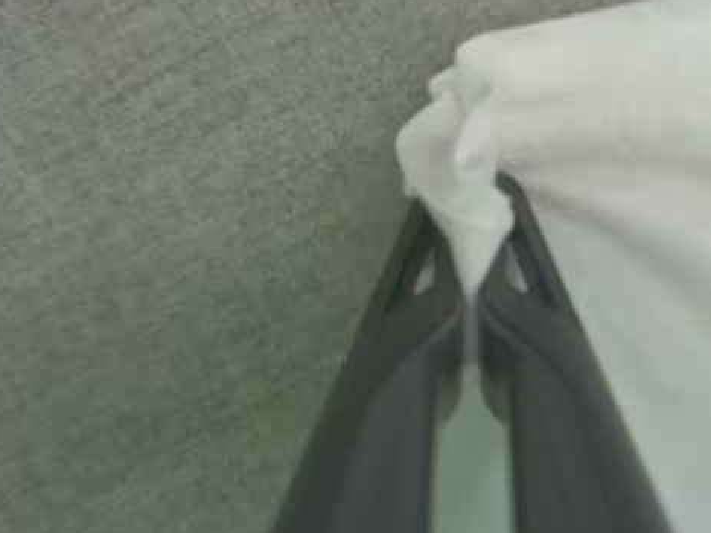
(1) Tell me if point (283, 181) is nearer to the camera than 4 cm.
A) No B) Yes
Solution: A) No
(2) Checking: how far is point (401, 44) from my camera right now?
A) 19 cm B) 10 cm C) 13 cm D) 27 cm
Solution: B) 10 cm
(3) Work out how far point (603, 69) is from the camera's viewpoint.
A) 9 cm B) 19 cm
Solution: A) 9 cm
(4) quick q: point (353, 296) under 14 cm from the cam?
A) No B) Yes
Solution: B) Yes
(5) Please verify whether the lens is less than 8 cm from point (166, 183).
A) Yes B) No
Solution: B) No
